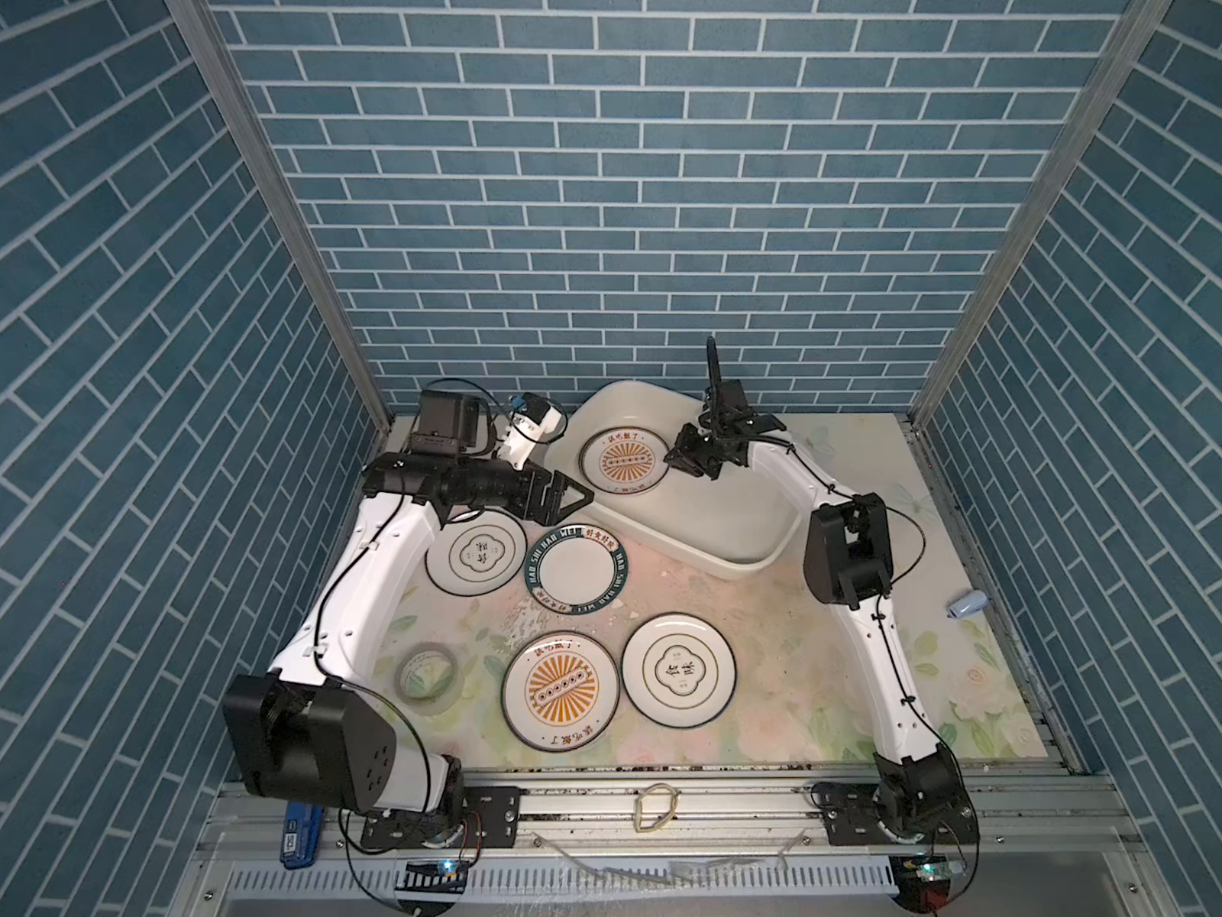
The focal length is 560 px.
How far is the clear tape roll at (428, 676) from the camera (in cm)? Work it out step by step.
Physical size ≈ 10.6 cm
Endpoints: (403, 652), (452, 701)
Size in pixels = sqrt((452 - 403)^2 + (701 - 652)^2) = 69 px
Distance = focal length * physical size / size in pixels = 560 * 10.6 / 69 = 86.0 cm
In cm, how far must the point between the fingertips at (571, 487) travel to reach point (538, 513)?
9.5
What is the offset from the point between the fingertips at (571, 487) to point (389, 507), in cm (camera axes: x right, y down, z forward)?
-14.2, 0.9, -24.9
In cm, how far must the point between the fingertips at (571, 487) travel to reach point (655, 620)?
29.2
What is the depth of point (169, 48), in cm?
69.6
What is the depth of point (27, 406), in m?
0.52
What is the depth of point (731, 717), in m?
0.83
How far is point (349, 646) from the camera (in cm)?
43.4
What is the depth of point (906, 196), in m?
0.91
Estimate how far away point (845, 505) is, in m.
0.70
